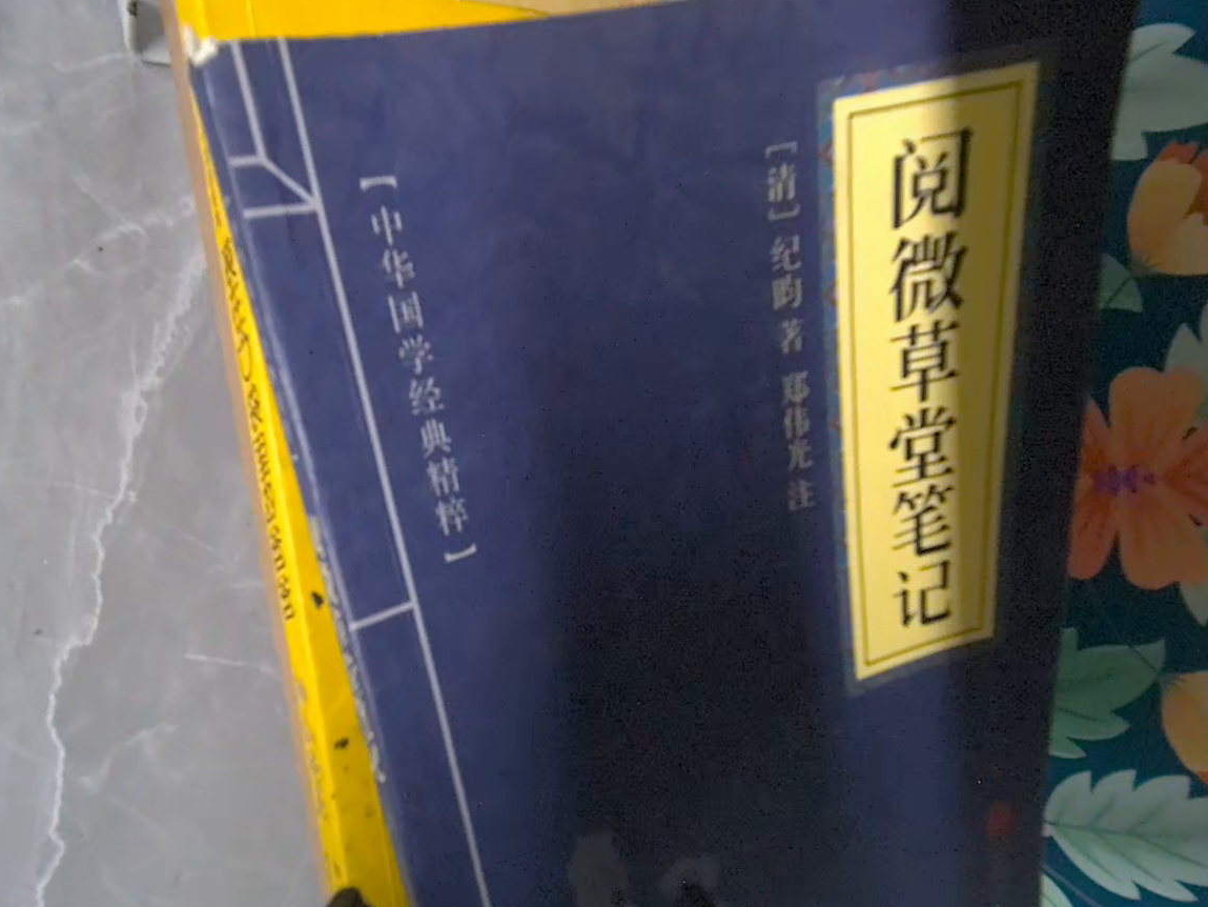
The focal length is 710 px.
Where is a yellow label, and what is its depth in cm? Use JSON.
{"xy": [926, 142], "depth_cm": 11.2}
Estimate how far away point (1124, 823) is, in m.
0.266
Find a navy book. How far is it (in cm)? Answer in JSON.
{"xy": [674, 269], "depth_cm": 10.7}
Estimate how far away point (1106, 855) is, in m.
0.273
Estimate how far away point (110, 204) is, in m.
0.144
